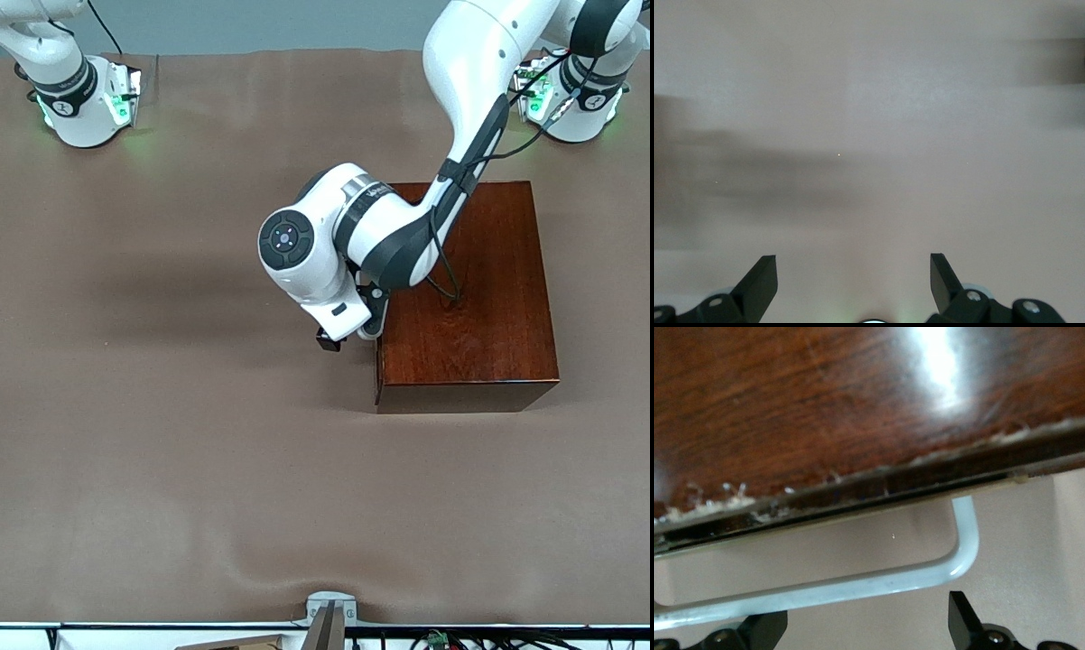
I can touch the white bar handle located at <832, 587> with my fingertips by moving 1.0 centimeters to the left, 3.3 centimeters up and 5.4 centimeters back.
